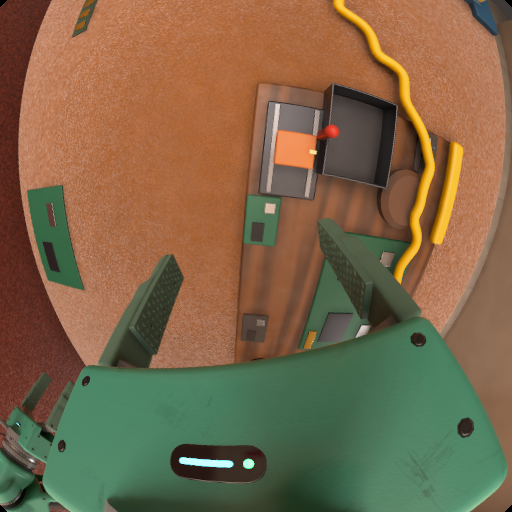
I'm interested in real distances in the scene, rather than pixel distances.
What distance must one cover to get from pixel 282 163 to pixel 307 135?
0.178 ft

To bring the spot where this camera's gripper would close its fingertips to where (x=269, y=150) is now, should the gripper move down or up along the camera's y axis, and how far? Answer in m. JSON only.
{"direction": "up", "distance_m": 0.154}

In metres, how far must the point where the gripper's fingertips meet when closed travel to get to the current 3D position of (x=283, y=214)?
0.217

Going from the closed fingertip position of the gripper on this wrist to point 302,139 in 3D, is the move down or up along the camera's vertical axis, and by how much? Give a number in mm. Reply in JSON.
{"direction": "up", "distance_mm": 156}

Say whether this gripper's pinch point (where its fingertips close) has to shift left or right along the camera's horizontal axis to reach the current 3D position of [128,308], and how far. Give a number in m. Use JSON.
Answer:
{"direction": "left", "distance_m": 0.060}

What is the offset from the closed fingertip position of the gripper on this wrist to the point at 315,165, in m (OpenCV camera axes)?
(0.098, -0.135, 0.157)

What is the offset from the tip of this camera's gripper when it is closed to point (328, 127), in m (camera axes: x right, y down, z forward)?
(0.089, -0.142, 0.059)

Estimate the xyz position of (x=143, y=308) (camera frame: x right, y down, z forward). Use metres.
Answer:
(-0.056, 0.026, 0.096)

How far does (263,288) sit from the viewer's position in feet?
1.343

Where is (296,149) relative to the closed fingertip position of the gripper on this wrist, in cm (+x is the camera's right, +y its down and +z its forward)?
(6.2, -14.2, 12.1)

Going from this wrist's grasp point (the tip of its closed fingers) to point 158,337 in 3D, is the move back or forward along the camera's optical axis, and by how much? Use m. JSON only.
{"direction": "back", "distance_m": 0.045}

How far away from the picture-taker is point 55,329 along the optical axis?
0.706 m

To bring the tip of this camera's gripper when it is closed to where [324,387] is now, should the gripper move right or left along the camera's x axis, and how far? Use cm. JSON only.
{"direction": "right", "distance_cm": 2.1}

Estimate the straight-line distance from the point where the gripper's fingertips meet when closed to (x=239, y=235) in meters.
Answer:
0.234

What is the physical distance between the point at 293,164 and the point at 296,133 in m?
0.045

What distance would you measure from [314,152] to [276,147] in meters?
0.053

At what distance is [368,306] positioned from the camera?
8.2 centimetres

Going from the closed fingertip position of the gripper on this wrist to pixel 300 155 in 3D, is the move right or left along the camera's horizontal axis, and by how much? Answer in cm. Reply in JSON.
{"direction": "right", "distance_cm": 6.8}

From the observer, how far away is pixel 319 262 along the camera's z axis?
0.383 meters

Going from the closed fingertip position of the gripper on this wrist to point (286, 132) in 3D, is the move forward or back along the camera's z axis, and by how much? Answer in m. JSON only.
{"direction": "forward", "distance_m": 0.111}
